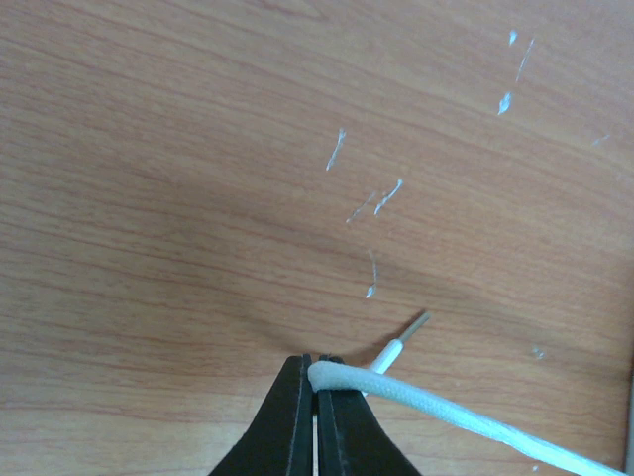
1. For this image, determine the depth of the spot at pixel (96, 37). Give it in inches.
5.4 in
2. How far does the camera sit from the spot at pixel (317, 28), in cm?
16.5 cm
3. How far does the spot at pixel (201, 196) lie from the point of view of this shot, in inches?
5.5 in
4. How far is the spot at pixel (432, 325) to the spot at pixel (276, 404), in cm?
11.1 cm
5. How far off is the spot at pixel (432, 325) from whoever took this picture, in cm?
16.4 cm
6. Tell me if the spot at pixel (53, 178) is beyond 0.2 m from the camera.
no
